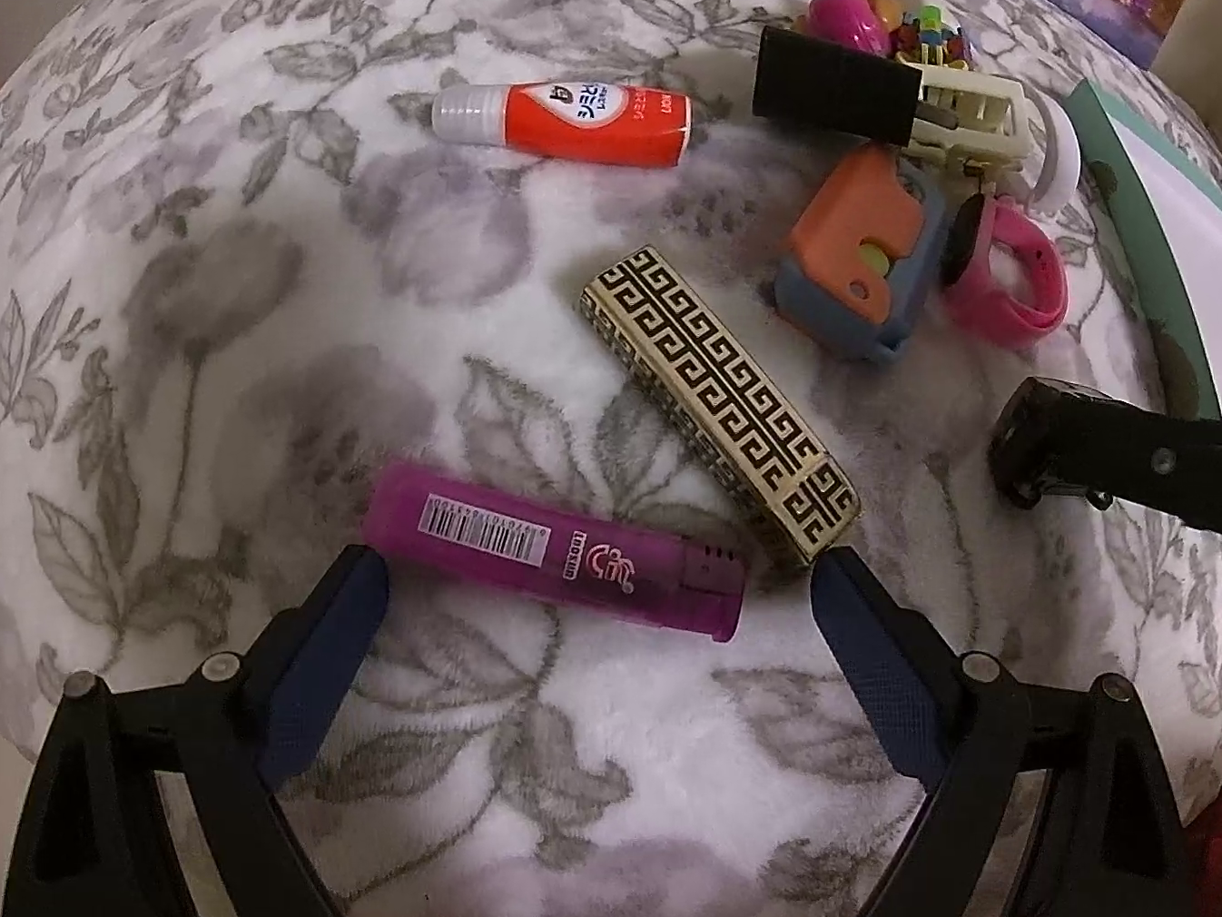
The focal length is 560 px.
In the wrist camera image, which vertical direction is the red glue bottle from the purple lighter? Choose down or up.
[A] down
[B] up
B
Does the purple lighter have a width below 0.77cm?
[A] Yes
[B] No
B
